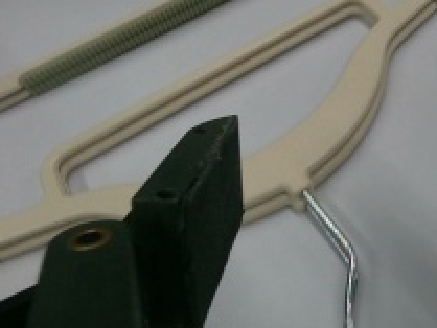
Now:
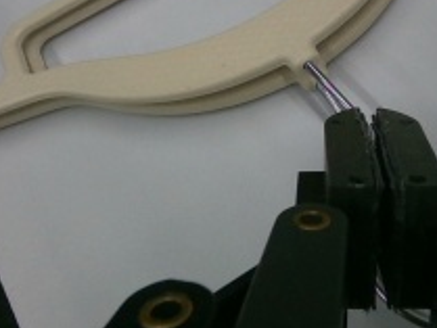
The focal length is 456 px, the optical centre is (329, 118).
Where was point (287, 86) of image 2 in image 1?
[284, 207]
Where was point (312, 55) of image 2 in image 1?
[307, 183]
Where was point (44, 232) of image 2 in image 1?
out of view
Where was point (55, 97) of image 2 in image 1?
[82, 220]
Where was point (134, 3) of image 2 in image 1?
[152, 134]
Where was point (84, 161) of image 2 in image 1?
hidden
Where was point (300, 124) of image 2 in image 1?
[294, 240]
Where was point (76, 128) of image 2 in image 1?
hidden
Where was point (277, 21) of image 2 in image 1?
[276, 152]
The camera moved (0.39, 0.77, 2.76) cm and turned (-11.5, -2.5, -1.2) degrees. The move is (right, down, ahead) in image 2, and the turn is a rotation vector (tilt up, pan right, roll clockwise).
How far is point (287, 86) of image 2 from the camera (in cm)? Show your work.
In image 1: (284, 207)
Lens distortion: small
Corrected for the turn = (284, 207) rotated by (11.5, 2.5, 1.2) degrees = (304, 113)
Disparity in y = 113 - 86 = 27 px
Pixels from centre = 113 - 118 = -5 px
Depth = (focal length * move down - pixels from centre * move ahead) / disparity = (456 * 0.77 - (-5) * 2.76) / 27 = (351.12 - (-13.8)) / 27 = 364.92 / 27 = 13.5 cm
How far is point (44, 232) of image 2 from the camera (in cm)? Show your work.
In image 1: out of view, so can't triangulate
Depth ~ 12.4 cm
